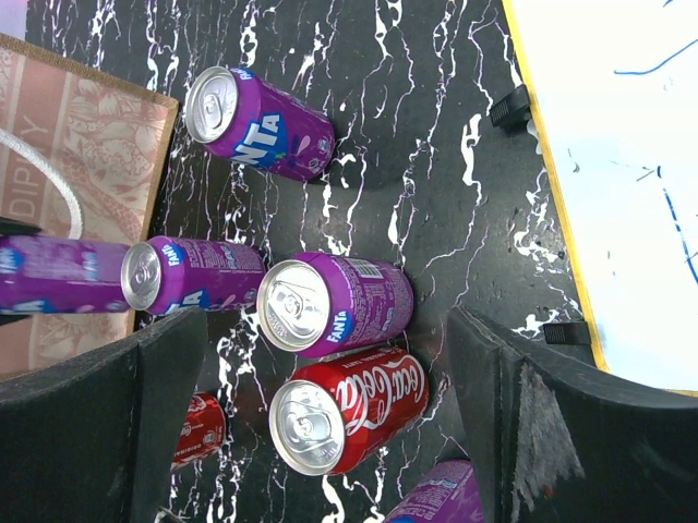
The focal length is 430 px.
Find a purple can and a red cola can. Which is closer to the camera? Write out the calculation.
Purple can: at (248, 122), depth ≈ 29.4 cm
Red cola can: at (340, 408), depth ≈ 23.5 cm
Comparison: 23.5 < 29.4
Closer to the camera: red cola can
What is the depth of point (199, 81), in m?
0.31
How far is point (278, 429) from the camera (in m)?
0.25
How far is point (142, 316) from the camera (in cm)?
52.9
